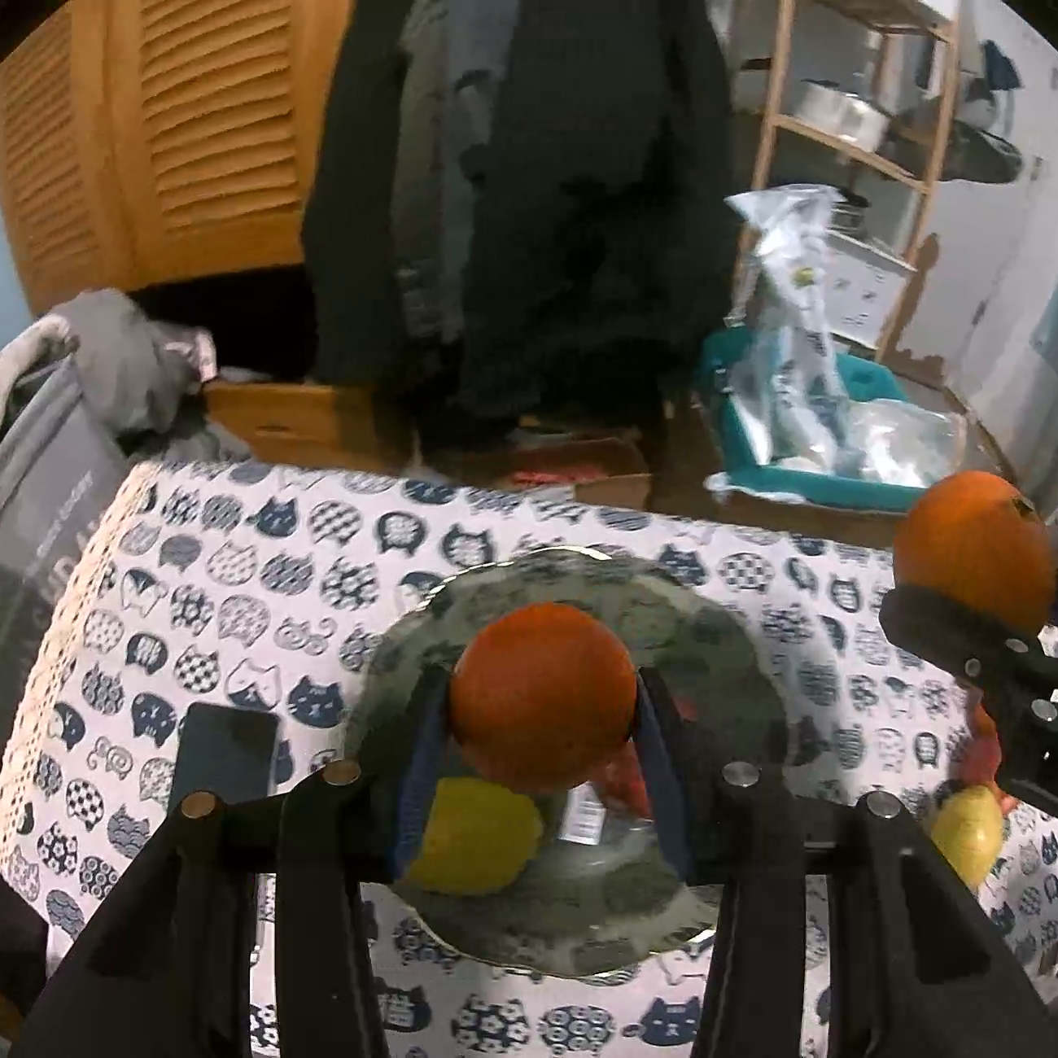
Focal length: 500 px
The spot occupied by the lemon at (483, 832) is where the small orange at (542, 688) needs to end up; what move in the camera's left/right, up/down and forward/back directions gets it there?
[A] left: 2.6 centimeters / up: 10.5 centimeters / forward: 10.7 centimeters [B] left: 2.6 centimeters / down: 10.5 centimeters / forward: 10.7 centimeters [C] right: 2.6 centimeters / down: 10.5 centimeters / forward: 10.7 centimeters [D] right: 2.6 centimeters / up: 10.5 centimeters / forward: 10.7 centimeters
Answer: B
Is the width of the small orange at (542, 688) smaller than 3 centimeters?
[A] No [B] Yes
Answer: A
